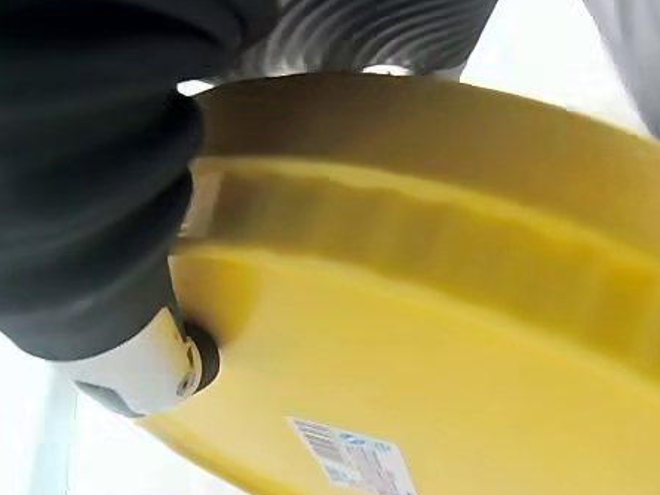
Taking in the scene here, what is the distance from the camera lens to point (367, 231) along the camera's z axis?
7.8cm

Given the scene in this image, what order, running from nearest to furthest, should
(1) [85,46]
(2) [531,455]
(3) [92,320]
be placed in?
(1) [85,46] → (3) [92,320] → (2) [531,455]

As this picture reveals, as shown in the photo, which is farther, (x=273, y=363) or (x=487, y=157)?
(x=273, y=363)

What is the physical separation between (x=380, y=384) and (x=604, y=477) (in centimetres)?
5.5

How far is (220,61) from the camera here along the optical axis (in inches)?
2.51

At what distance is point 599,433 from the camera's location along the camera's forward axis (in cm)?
9.6

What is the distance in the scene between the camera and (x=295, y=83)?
0.086 m

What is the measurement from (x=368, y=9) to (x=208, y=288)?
0.066 meters

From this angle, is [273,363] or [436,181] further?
[273,363]

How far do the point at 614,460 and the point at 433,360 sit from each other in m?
0.044

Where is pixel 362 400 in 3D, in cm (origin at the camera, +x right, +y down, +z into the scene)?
(0.9, 4.3, 12.9)

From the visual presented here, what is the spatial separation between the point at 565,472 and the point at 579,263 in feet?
0.236

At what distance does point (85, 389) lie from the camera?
0.090 meters

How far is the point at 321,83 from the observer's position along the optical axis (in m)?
0.085

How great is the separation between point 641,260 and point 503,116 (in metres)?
0.031

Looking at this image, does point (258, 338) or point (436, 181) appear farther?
point (258, 338)

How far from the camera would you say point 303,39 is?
0.084 meters

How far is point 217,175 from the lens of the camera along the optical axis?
83 millimetres

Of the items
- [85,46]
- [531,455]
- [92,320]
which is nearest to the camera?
[85,46]

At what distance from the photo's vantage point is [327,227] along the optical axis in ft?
0.256

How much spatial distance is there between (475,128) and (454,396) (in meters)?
0.062

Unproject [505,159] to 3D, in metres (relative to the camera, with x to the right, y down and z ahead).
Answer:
(0.028, -0.014, 0.077)

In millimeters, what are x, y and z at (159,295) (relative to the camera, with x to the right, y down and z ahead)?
(-28, 8, 75)
